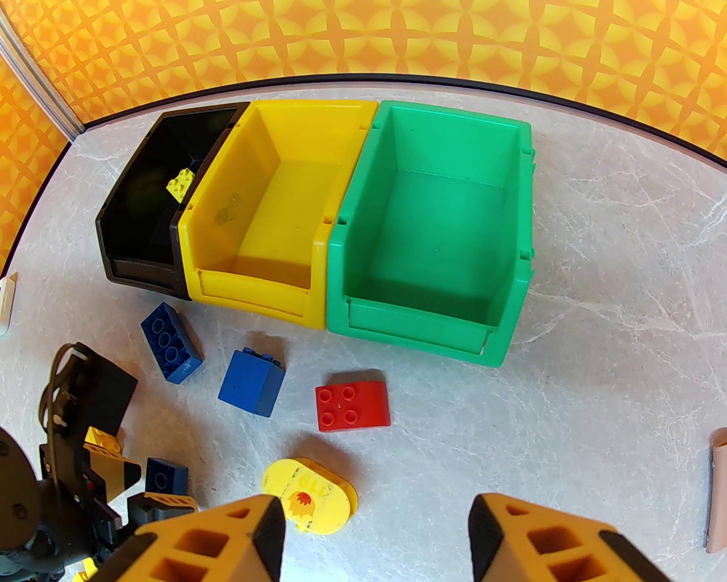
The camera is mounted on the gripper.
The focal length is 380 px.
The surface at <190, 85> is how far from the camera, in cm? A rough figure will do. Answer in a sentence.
By my estimate, the surface at <190, 85> is 45 centimeters from the camera.
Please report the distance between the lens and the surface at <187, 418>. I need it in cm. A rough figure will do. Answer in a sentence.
Along the camera's viewing axis, the surface at <187, 418> is 28 centimeters out.
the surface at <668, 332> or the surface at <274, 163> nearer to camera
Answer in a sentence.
For the surface at <668, 332> versus the surface at <274, 163>, closer to the camera is the surface at <668, 332>.
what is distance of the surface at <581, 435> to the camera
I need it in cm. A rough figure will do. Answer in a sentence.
The camera is separated from the surface at <581, 435> by 24 centimeters.
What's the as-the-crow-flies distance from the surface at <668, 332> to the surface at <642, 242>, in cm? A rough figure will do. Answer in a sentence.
The real-world distance between the surface at <668, 332> and the surface at <642, 242> is approximately 9 centimeters.
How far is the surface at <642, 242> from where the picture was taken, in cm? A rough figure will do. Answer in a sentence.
The distance between the lens and the surface at <642, 242> is 28 centimeters.
